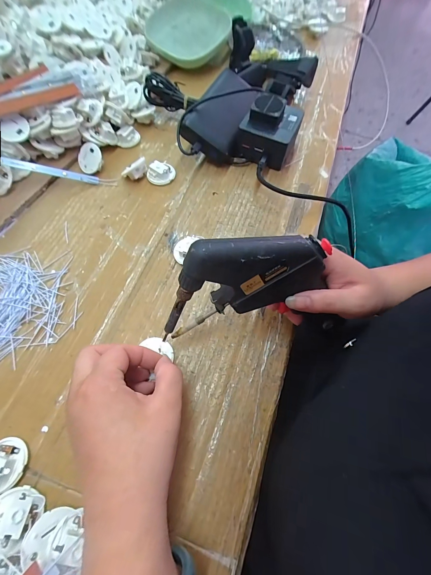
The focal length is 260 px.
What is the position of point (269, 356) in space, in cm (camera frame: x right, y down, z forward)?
(5.5, 6.9, 26.1)

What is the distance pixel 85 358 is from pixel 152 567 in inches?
5.30

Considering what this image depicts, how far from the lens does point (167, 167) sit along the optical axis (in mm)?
350

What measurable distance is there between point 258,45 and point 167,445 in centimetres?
67.5

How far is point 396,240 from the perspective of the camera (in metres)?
0.667

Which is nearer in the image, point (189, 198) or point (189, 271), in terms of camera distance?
point (189, 271)

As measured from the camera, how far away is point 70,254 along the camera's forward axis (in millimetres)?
307

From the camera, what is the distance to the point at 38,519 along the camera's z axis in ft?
0.622

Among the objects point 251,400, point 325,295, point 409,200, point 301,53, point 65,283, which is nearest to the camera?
point 325,295

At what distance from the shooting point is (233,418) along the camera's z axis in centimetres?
23.8

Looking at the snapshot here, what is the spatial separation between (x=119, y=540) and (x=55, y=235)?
304 mm

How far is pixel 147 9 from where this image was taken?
51.5 cm

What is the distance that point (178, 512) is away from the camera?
20.9 cm

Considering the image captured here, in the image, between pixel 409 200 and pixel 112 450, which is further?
pixel 409 200

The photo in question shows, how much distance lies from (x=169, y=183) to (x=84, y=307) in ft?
0.649

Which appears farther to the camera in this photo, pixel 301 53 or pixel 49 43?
pixel 301 53

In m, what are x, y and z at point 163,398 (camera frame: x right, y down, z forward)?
(-0.037, 0.080, 0.186)

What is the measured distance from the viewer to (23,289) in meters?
0.281

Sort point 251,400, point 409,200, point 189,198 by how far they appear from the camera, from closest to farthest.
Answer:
point 251,400, point 189,198, point 409,200

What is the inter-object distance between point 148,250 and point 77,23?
15.25 inches

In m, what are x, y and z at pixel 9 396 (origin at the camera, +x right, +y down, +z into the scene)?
(-0.191, 0.101, 0.240)

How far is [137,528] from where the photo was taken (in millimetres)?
141

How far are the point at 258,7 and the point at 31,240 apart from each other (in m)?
0.646
